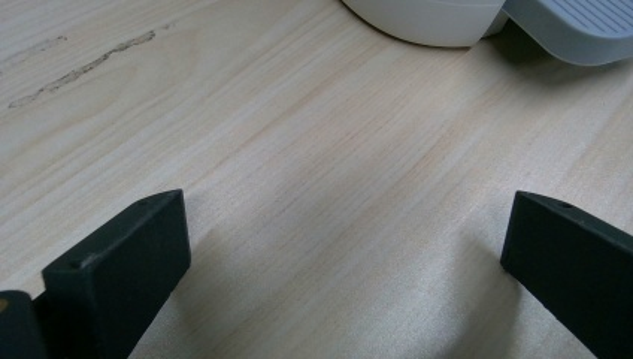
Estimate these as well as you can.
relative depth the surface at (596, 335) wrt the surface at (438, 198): -45 millimeters
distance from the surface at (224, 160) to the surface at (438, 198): 73 millimeters
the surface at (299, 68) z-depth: 131 millimeters
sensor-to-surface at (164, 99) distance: 123 millimeters
